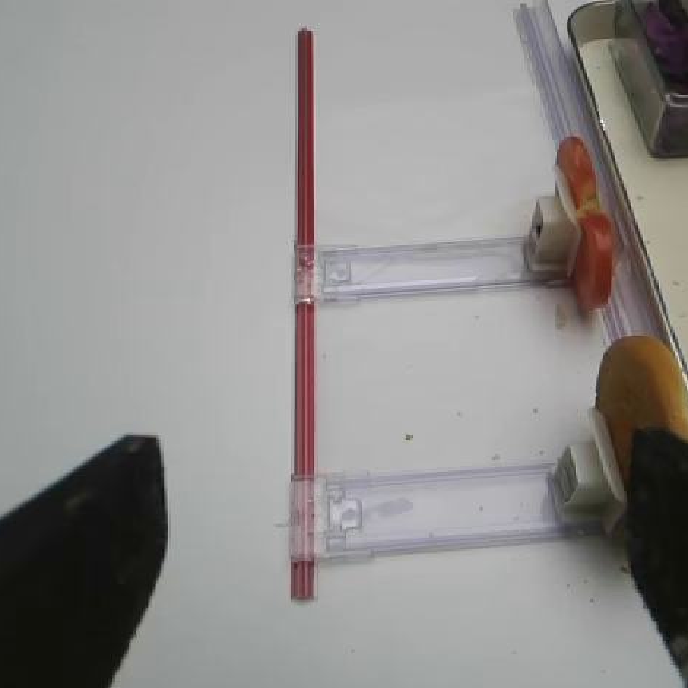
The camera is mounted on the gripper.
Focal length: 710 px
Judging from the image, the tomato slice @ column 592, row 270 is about 4.7 centimeters long.
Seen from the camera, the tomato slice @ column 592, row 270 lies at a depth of 34.3 centimeters.
